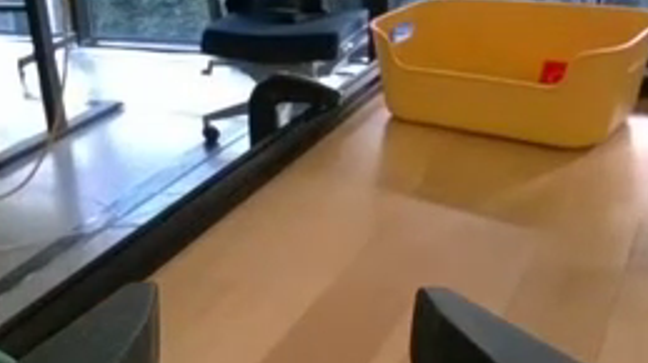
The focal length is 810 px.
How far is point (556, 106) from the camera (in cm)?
59.2
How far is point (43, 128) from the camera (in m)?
3.42
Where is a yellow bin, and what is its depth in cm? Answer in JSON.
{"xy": [449, 46], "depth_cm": 74.0}
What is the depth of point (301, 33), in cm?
264.0
